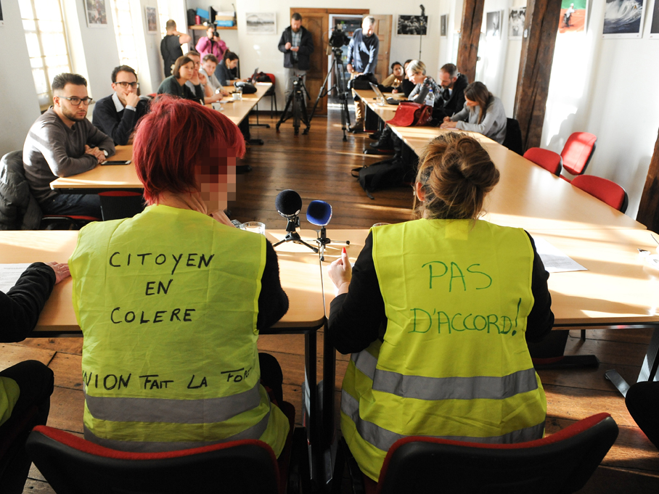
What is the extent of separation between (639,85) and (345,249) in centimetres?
333

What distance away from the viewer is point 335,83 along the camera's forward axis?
10.2 m

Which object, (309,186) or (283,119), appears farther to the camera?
(283,119)

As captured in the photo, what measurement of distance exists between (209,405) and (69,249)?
1216mm

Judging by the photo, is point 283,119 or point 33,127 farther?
point 283,119

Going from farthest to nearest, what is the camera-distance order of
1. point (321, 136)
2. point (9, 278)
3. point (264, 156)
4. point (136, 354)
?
point (321, 136), point (264, 156), point (9, 278), point (136, 354)

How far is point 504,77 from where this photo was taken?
697 cm

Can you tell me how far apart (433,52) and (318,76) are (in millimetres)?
2371

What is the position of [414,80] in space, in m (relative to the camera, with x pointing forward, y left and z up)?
(6.26, -1.13, 2.21)

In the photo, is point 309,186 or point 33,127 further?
point 309,186

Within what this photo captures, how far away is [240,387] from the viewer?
1.02 metres

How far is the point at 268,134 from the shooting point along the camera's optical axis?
7.82 m

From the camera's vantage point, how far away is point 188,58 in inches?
193

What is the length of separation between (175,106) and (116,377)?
591 millimetres

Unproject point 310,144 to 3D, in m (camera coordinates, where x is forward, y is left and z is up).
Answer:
(7.08, 0.27, 1.53)

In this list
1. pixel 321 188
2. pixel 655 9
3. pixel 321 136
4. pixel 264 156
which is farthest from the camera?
pixel 321 136

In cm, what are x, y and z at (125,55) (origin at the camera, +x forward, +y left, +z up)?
(745, 319, 299)

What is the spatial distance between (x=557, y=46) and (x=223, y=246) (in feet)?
18.3

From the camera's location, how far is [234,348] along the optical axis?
1006mm

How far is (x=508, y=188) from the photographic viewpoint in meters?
2.80

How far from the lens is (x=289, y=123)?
348 inches

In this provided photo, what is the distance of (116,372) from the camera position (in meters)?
0.97

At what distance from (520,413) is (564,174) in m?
3.98
